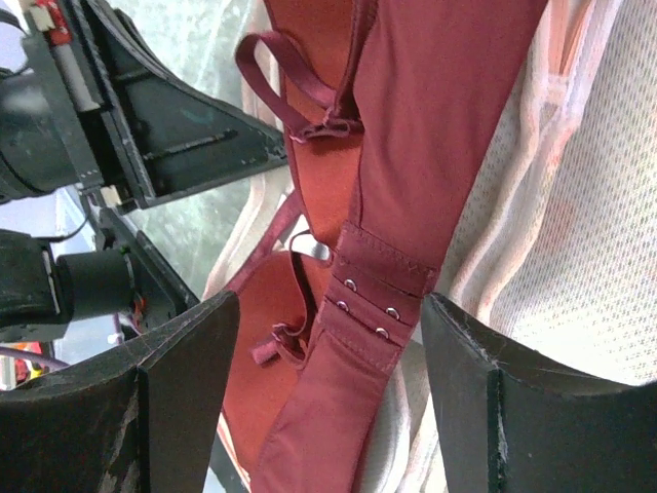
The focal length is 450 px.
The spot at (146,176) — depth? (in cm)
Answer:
around 22.0 cm
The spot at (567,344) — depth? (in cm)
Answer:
around 16.0 cm
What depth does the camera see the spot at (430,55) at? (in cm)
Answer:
around 13.4 cm
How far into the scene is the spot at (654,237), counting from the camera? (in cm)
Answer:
around 13.7 cm
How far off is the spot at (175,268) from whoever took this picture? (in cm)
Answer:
around 39.9 cm
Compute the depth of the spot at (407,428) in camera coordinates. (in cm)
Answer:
around 19.9 cm
